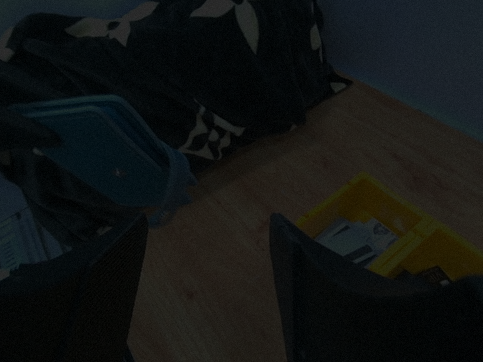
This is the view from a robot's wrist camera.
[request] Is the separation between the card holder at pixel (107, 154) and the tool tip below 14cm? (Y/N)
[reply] Y
